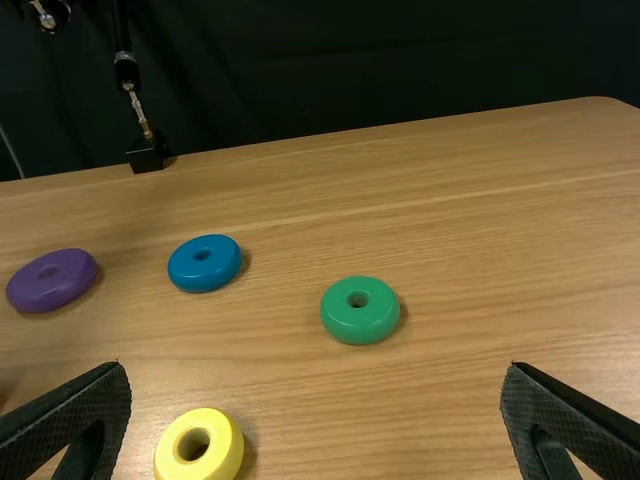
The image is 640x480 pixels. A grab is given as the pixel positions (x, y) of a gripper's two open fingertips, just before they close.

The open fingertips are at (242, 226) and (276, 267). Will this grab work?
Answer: No

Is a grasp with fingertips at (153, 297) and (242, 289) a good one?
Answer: No

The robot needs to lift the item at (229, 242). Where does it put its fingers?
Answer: [[160, 285], [251, 251]]

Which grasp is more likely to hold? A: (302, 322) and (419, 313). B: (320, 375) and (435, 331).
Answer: A

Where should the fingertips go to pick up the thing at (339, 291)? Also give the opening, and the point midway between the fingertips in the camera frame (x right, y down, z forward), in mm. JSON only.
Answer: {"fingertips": [[307, 320], [413, 313]], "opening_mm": 79, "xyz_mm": [34, 56, 291]}

